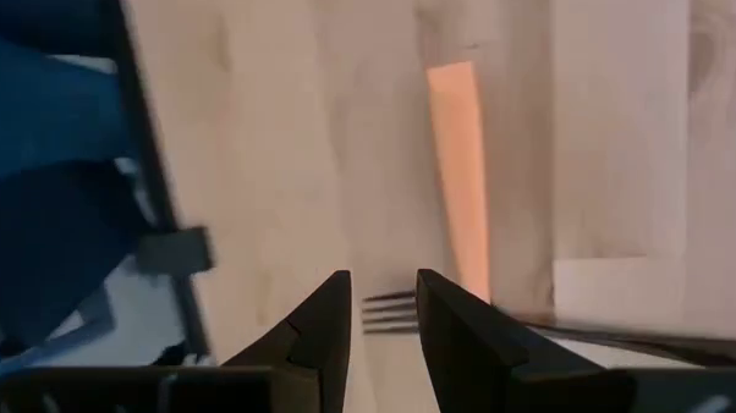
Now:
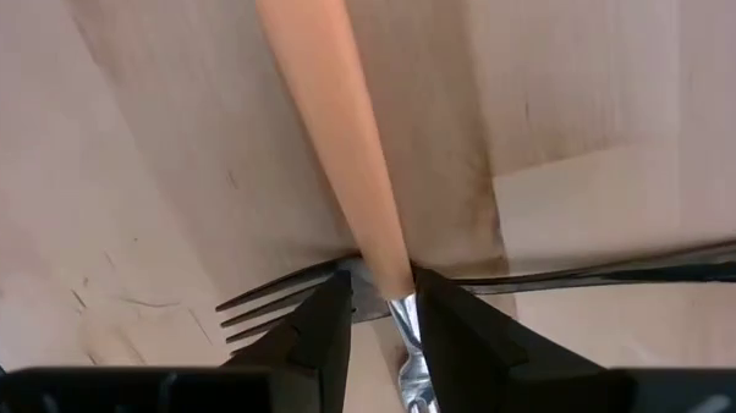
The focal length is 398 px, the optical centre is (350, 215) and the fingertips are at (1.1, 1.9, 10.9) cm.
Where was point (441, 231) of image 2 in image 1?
[515, 289]
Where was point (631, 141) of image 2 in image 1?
[649, 256]
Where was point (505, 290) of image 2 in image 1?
[548, 333]
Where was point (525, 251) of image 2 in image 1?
[569, 313]
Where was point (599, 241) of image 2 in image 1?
[622, 317]
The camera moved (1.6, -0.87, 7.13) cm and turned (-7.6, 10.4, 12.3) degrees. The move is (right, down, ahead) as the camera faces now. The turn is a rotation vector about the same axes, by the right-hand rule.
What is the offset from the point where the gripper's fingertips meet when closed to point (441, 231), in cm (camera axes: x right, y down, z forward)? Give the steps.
Match in image 1: (515, 289)
Lens distortion: small
Corrected for the turn = (515, 289) rotated by (7.6, -10.4, -12.3) degrees = (440, 206)
Disparity in y = 206 - 231 = -25 px
Pixels from centre = 206 - 215 = -9 px
Depth = (focal length * move down - pixels from centre * move ahead) / disparity = (398 * (-0.87) - (-9) * 7.13) / (-25) = (-346.26 - (-64.17)) / (-25) = -282.09 / (-25) = 11.3 cm
Right of the camera = (x - centre x) * depth / focal length = (441 - 350) * 11.3 / 398 = 2.6 cm
Down from the camera = (y - centre y) * depth / focal length = (231 - 215) * 11.3 / 398 = 0.5 cm
From the fingertips = (right, down, depth) - fingertips = (2.6, 0.5, 11.3) - (1.1, 1.9, 10.9) = (1.5, -1.4, 0.4) cm
Between the fingers? maybe
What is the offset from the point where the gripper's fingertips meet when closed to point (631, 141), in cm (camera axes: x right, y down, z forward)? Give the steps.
Match in image 1: (649, 256)
Lens distortion: small
Corrected for the turn = (649, 256) rotated by (7.6, -10.4, -12.3) degrees = (546, 151)
Disparity in x = 546 - 631 = -85 px
Pixels from centre = 546 - 350 = 196 px
Depth = (focal length * move right - pixels from centre * move ahead) / disparity = (398 * 1.6 - 196 * 7.13) / (-85) = (636.8 - 1397.48) / (-85) = -760.68 / (-85) = 8.9 cm
Right of the camera = (x - centre x) * depth / focal length = (631 - 350) * 8.9 / 398 = 6.3 cm
Down from the camera = (y - centre y) * depth / focal length = (141 - 215) * 8.9 / 398 = -1.7 cm
From the fingertips = (right, down, depth) - fingertips = (6.3, -1.7, 8.9) - (1.1, 1.9, 10.9) = (5.2, -3.6, -2.0) cm
Between the fingers? no
